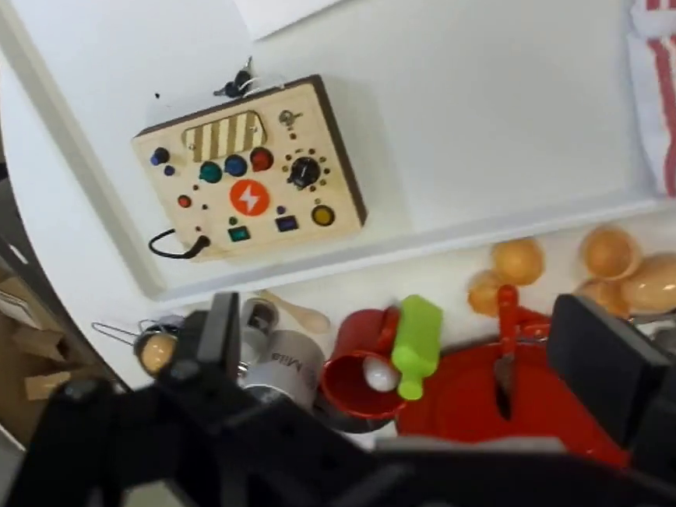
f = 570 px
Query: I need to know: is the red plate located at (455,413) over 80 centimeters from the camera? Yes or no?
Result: No.
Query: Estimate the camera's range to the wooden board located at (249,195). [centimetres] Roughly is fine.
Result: 55 centimeters.
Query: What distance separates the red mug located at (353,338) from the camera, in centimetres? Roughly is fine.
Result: 59 centimeters.
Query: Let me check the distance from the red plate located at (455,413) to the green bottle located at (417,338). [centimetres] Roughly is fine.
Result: 9 centimeters.
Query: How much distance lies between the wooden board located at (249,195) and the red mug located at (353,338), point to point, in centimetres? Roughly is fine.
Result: 18 centimeters.
